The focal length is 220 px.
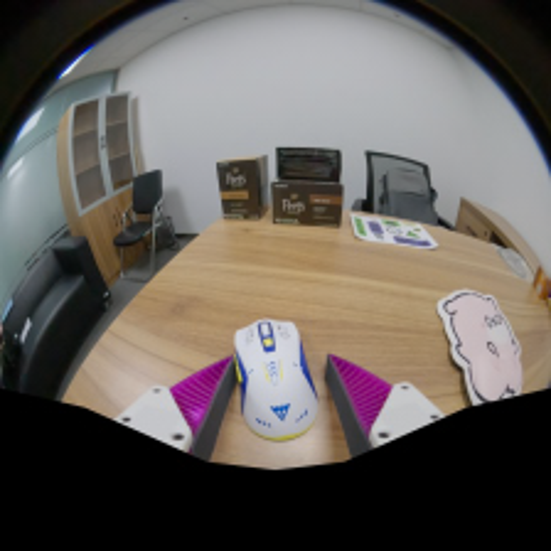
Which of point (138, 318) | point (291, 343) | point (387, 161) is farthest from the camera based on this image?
point (387, 161)

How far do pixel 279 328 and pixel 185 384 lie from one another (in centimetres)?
9.1

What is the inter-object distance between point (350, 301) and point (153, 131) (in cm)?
232.9

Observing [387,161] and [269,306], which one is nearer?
[269,306]

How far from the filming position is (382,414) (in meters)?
0.072

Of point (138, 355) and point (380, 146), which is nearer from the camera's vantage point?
point (138, 355)

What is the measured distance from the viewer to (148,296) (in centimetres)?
29.2

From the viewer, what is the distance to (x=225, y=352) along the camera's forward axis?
21.4cm

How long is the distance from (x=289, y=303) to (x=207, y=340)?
11.0cm

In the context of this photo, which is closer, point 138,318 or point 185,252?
point 138,318

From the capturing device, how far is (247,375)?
15.1 cm

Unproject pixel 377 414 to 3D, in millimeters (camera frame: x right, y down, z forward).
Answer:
(47, 64, 75)

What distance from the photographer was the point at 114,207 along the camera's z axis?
147.9 centimetres

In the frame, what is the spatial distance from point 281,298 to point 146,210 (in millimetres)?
1862

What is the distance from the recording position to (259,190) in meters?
0.458

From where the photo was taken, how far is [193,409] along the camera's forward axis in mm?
86

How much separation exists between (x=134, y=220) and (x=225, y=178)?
1.882 m

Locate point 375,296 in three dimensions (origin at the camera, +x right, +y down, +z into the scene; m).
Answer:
(0.135, 0.029, 0.272)

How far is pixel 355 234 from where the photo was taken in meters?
0.414

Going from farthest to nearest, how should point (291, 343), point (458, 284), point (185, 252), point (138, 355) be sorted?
point (185, 252) > point (458, 284) > point (138, 355) > point (291, 343)

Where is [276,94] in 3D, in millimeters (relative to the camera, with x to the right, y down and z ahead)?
(6, -1343, 1173)

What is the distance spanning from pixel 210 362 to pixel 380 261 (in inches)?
11.93

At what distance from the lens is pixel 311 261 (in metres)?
0.346
